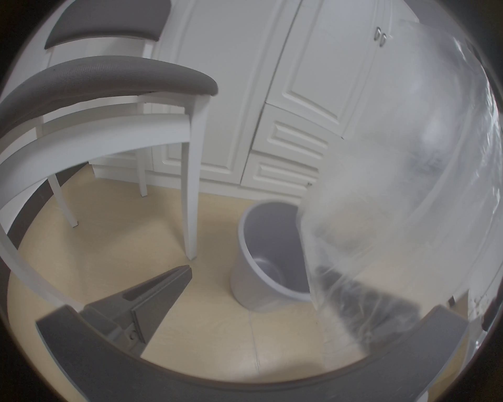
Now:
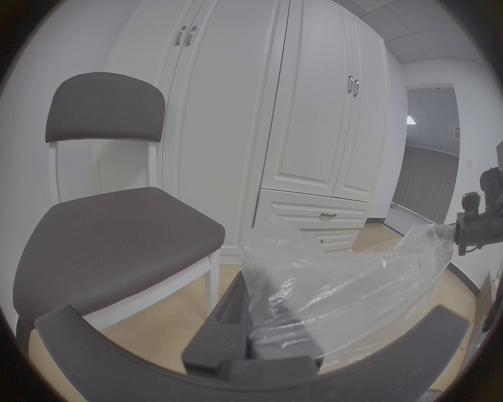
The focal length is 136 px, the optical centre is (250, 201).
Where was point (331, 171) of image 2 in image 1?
[345, 108]
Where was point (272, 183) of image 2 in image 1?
[279, 100]
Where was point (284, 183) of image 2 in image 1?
[293, 103]
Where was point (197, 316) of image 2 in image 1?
[174, 242]
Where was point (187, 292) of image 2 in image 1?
[167, 216]
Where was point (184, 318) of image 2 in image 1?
[158, 243]
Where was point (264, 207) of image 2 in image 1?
[267, 126]
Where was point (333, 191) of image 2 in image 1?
[344, 132]
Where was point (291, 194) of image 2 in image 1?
[298, 118]
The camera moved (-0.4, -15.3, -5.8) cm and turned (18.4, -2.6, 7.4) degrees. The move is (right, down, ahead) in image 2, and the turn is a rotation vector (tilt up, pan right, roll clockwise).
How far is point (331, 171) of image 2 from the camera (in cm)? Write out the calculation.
In image 1: (345, 108)
Lens distortion: too large to triangulate
Depth by eye: about 59.8 cm
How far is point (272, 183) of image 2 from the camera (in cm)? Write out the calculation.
In image 1: (279, 100)
Lens distortion: too large to triangulate
Depth by eye: about 56.5 cm
